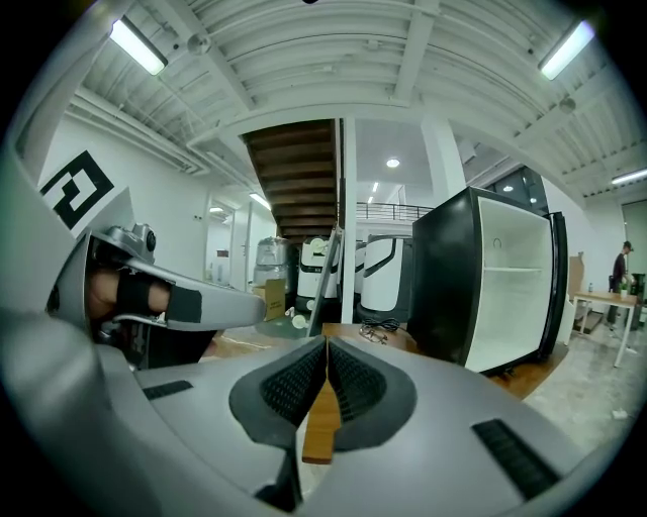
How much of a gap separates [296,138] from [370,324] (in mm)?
2904

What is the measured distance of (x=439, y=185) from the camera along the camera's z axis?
135.7cm

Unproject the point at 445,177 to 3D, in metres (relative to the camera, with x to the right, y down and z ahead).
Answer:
(1.273, -0.926, 1.232)

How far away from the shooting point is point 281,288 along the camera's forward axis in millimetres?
2386

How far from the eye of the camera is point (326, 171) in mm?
2555

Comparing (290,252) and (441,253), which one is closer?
(441,253)

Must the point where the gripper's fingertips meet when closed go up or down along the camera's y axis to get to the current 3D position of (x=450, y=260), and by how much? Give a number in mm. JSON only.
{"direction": "up", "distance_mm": 68}

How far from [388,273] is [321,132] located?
2368 mm

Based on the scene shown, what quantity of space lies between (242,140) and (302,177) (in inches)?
51.23

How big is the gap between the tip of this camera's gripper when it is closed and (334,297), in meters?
2.416

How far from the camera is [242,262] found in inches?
157.55

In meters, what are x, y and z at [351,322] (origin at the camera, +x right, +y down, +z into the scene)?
(0.294, 0.643, 1.616)

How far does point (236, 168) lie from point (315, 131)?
2.125 metres

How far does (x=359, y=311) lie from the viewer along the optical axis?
2.071 metres

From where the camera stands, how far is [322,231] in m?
3.748

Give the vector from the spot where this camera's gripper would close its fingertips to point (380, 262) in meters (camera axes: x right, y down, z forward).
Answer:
(0.692, -0.085, 1.699)

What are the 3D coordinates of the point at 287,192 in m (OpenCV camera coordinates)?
(-0.805, -1.575, 3.084)

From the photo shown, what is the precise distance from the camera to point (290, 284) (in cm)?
279.8

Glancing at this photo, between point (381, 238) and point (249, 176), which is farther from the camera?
point (249, 176)

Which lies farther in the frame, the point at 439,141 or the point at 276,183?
the point at 276,183

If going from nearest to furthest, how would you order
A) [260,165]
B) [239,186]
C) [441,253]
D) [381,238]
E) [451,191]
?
[441,253] → [451,191] → [381,238] → [260,165] → [239,186]

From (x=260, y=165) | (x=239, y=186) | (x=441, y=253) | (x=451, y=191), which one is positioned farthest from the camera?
(x=239, y=186)

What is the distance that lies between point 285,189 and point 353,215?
202.2 cm

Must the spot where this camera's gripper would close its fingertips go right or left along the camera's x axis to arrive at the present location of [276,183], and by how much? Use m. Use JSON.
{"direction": "left", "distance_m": 1.007}

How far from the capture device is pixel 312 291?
2553 millimetres

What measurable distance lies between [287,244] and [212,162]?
93.91 inches

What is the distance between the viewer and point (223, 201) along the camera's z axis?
12.360 feet
